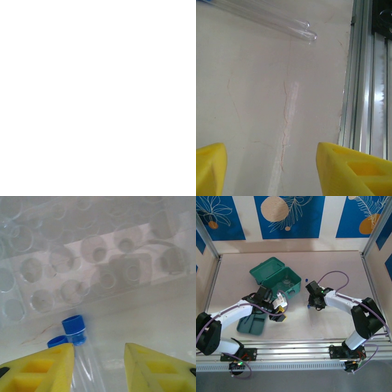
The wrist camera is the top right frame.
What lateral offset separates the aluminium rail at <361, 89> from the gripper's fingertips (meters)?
Best guess: 0.128 m to the right.
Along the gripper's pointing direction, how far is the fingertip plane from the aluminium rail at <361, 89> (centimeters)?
15.9 cm ahead.
